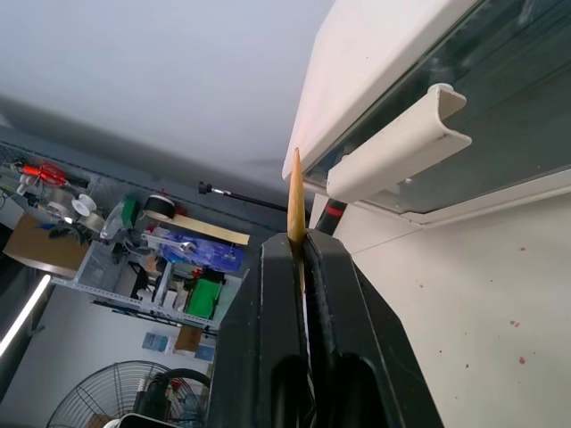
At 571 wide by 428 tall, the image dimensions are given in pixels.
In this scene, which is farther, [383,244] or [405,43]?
[383,244]

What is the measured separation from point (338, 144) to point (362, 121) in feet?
0.127

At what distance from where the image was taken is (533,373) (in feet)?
0.766

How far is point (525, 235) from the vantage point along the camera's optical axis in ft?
0.900

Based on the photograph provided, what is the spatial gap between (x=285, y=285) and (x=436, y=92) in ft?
0.439

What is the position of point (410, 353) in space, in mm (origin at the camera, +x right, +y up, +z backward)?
(23, -24, -61)

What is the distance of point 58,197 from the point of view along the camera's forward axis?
51.12 inches

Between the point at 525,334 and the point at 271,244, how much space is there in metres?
0.253

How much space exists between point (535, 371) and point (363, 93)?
0.216 metres

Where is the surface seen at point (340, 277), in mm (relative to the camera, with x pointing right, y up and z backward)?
(12, -13, -70)

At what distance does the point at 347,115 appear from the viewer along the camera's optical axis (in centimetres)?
22.0

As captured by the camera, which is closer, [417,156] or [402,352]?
[402,352]

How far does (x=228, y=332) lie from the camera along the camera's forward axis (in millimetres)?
62

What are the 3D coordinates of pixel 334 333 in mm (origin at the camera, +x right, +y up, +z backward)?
(10, -21, -61)

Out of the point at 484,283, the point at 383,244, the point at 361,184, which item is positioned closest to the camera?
the point at 361,184

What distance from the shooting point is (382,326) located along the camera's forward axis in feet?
0.206

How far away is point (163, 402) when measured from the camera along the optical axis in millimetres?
201

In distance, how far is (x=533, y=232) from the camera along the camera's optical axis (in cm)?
26.9

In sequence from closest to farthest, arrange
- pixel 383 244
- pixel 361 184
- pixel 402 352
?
pixel 402 352
pixel 361 184
pixel 383 244

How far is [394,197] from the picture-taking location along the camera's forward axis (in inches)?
12.65

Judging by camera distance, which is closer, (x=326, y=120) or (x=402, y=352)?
(x=402, y=352)

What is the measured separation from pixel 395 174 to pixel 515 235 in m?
0.161

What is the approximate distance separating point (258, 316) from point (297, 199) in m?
0.037
